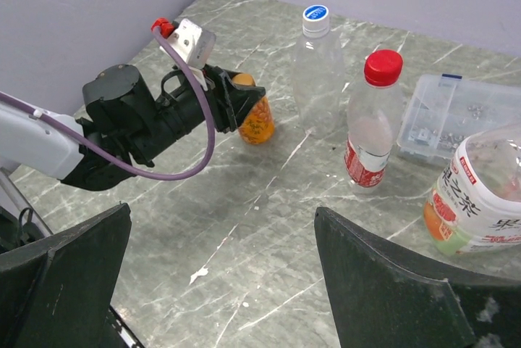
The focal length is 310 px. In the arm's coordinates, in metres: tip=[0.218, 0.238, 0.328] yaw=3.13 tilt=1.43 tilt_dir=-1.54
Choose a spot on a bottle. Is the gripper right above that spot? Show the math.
Bottle: pixel (479, 204)
Spot straight below the gripper: (297, 311)
Error right in the image ≈ 0.184 m
Error up in the image ≈ 0.060 m
Image right, in the arm's axes = (cos(yaw), sin(yaw)) = (cos(3.13), sin(3.13)) = (-1.000, 0.012)
Image up, in the arm's axes = (-sin(yaw), cos(yaw)) = (-0.012, -1.000)
Move = error right × image right + error up × image up = 0.184 × (-1.000, 0.012) + 0.060 × (-0.012, -1.000) = (-0.185, -0.058) m
Target = tip + move = (0.218, 0.238) + (-0.185, -0.058) = (0.033, 0.180) m
Length of the move = √((-0.185)² + (-0.058)²) = 0.194 m
Lined up (within 0.02 m)? 0.194 ≥ 0.02, so no
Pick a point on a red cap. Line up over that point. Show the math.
Red cap: pixel (383, 61)
Spot straight below the gripper: (297, 311)
Error right in the image ≈ 0.122 m
Error up in the image ≈ 0.173 m
Image right, in the arm's axes = (cos(yaw), sin(yaw)) = (cos(3.13), sin(3.13)) = (-1.000, 0.012)
Image up, in the arm's axes = (-sin(yaw), cos(yaw)) = (-0.012, -1.000)
Move = error right × image right + error up × image up = 0.122 × (-1.000, 0.012) + 0.173 × (-0.012, -1.000) = (-0.124, -0.172) m
Target = tip + move = (0.218, 0.238) + (-0.124, -0.172) = (0.094, 0.066) m
Length of the move = √((-0.124)² + (-0.172)²) = 0.212 m
Lined up before the move (within 0.02 m)? 0.212 ≥ 0.02, so no
